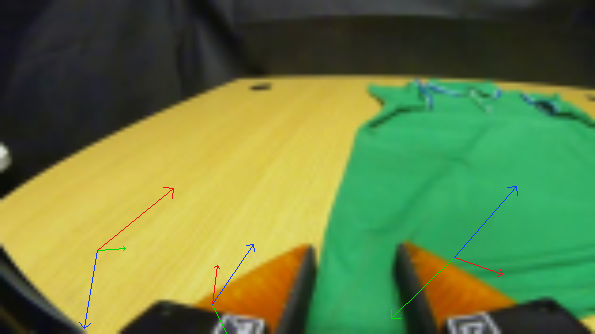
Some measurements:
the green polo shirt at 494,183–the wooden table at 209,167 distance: 280 millimeters
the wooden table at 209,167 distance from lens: 277 millimeters
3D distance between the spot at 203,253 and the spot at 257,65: 629 millimeters
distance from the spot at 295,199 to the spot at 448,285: 142 millimeters
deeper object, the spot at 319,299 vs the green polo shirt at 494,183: the green polo shirt at 494,183
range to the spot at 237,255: 167 millimeters
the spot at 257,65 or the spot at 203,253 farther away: the spot at 257,65
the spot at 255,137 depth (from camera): 330 millimeters
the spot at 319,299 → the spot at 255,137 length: 246 millimeters
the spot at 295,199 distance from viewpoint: 213 millimeters
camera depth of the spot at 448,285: 90 millimeters
